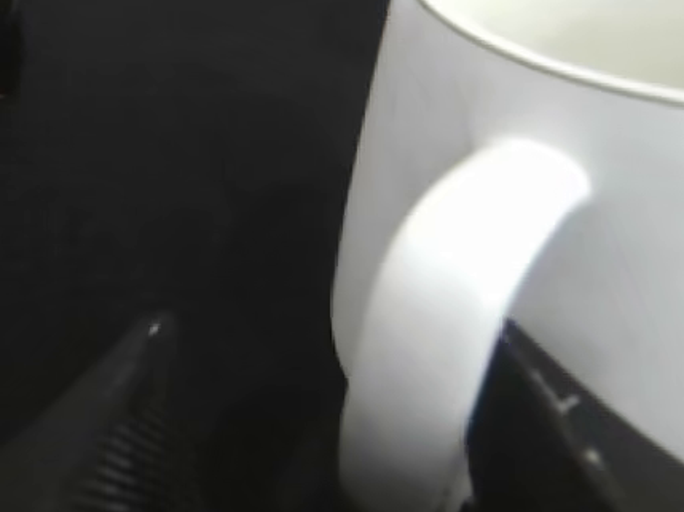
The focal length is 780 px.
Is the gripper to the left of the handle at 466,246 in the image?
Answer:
Yes
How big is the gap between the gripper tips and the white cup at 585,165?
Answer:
5.2 centimeters
